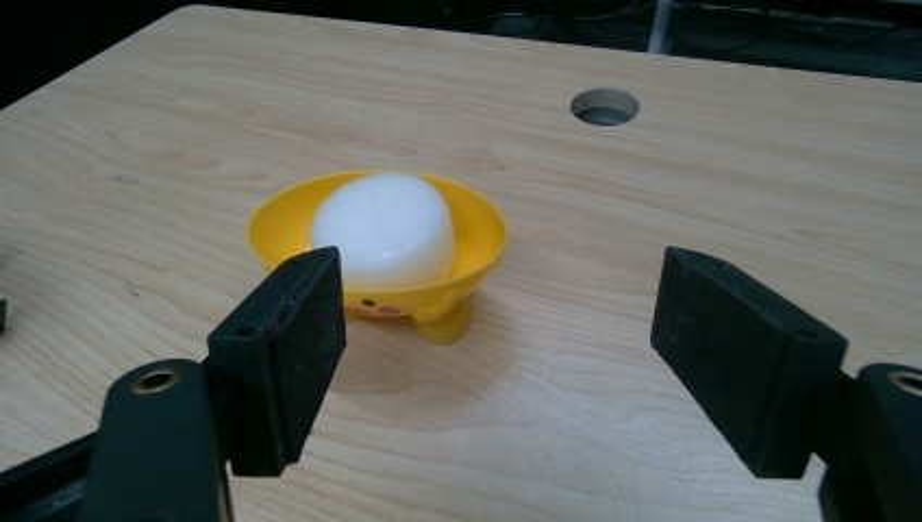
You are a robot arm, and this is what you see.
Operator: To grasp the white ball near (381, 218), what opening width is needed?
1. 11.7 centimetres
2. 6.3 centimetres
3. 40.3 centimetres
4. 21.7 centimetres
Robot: 2
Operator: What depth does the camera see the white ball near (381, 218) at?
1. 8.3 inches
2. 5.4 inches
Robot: 1
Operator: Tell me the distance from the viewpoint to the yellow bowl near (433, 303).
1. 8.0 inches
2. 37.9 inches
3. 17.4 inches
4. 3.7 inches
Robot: 1
